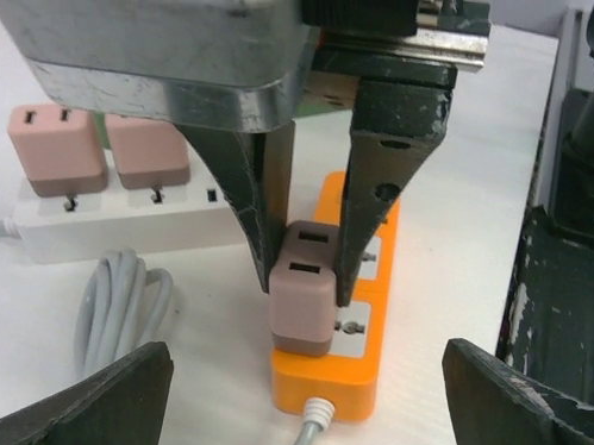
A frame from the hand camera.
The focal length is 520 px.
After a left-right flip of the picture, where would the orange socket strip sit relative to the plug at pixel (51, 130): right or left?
left
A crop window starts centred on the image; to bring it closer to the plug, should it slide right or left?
left
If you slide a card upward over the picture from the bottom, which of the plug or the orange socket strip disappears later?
the plug
